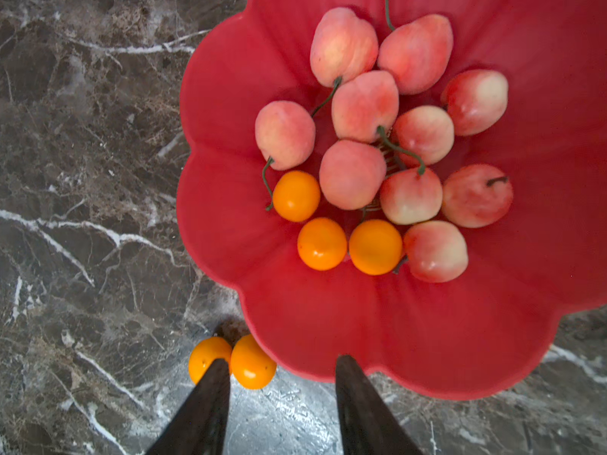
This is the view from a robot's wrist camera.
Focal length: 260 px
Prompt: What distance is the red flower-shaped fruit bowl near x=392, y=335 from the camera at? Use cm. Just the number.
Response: 15.4

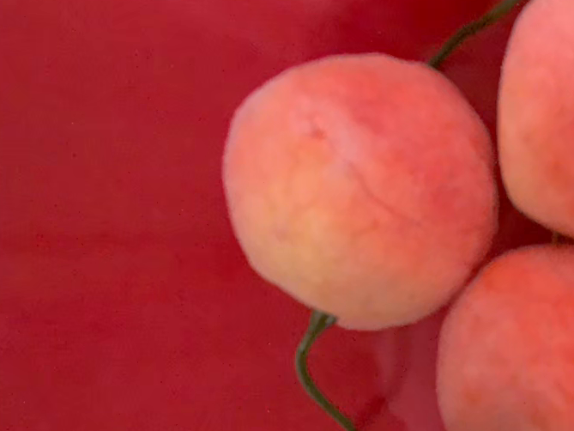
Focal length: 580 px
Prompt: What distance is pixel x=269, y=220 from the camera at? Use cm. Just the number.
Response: 8.3

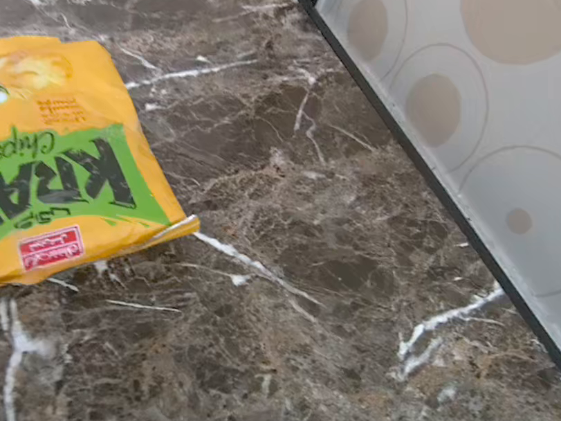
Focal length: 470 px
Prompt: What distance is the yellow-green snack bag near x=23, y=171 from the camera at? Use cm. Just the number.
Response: 23.4

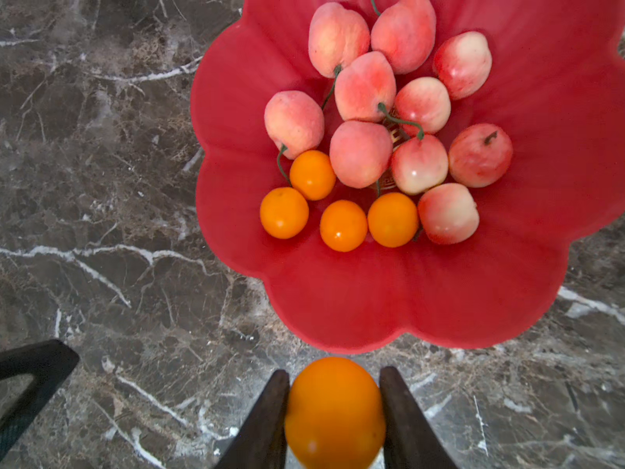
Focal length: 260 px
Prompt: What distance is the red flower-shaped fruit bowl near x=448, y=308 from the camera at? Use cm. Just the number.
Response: 14.0

